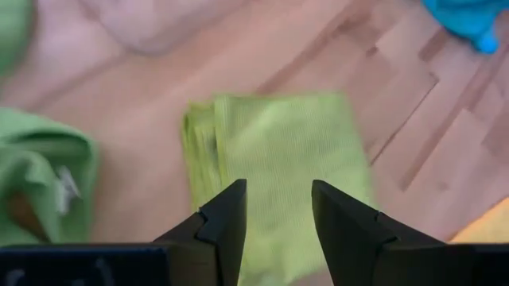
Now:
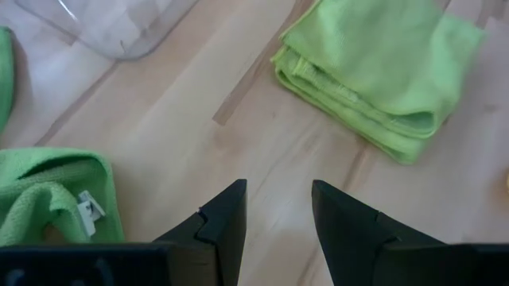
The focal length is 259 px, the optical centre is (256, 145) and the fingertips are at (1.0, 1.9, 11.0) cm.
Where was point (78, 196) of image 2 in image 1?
[57, 173]
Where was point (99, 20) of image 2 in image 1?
[124, 6]
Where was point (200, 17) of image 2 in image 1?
[220, 30]
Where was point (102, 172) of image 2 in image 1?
[87, 155]
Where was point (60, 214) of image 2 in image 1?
[36, 186]
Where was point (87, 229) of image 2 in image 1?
[58, 207]
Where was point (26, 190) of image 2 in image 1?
[11, 155]
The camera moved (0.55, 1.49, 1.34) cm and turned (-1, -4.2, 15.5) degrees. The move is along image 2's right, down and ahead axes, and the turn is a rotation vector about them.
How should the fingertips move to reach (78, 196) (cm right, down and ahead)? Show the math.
Same point in image 1: (57, 173)
Lens distortion: small
With the camera's turn undone = (57, 173) rotated by (1, 4.2, -15.5) degrees = (99, 214)
Disparity in x = 99 - 78 = 21 px
Pixels from centre = 99 - 256 = -157 px
Depth = (focal length * move right - pixels from centre * move ahead) / disparity = (259 * 0.55 - (-157) * 1.34) / 21 = (142.45 - (-210.38)) / 21 = 352.83 / 21 = 16.8 cm
Right of the camera ≈ -11.8 cm
Down from the camera ≈ 3.4 cm
From the fingertips = (right, down, depth) - fingertips = (-11.8, 3.4, 16.8) - (1.0, 1.9, 11.0) = (-12.8, 1.5, 5.8) cm
Is that point where the fingertips would close? no
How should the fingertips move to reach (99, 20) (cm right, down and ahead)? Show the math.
Same point in image 1: (124, 6)
Lens distortion: small, but the shift is too small to rely on once the turn is undone
Depth by eye ≈ 21.9 cm
Right of the camera ≈ -13.5 cm
Down from the camera ≈ -10.8 cm
From the fingertips = (right, down, depth) - fingertips = (-13.5, -10.8, 21.9) - (1.0, 1.9, 11.0) = (-14.5, -12.7, 10.9) cm
Is that point where the fingertips would close? no
